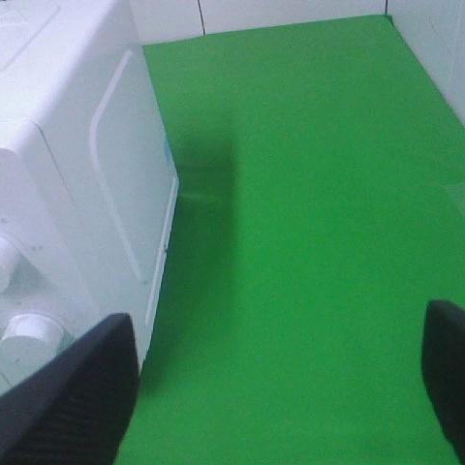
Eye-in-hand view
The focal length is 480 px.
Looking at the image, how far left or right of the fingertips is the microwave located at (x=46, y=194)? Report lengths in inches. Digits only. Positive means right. -4.8
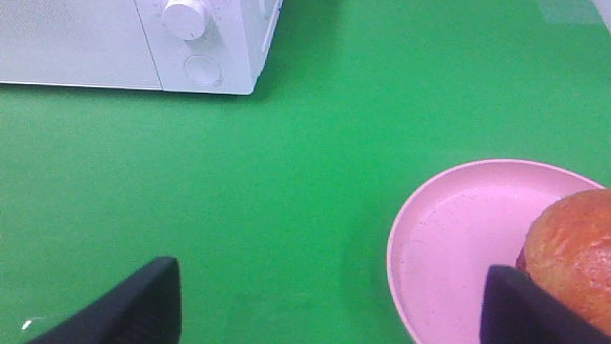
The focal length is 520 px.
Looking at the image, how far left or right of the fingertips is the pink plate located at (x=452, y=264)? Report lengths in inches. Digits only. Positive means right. 3.7
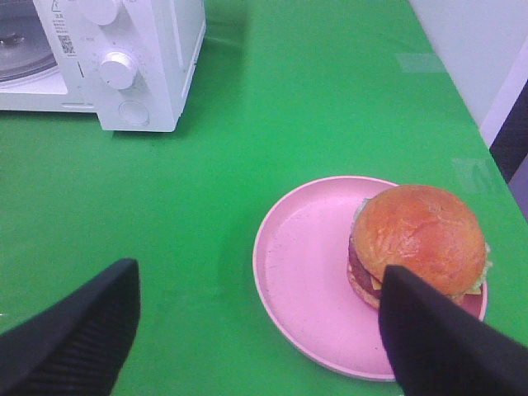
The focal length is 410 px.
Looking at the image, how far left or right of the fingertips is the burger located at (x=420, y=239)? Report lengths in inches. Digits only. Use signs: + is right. 4.8
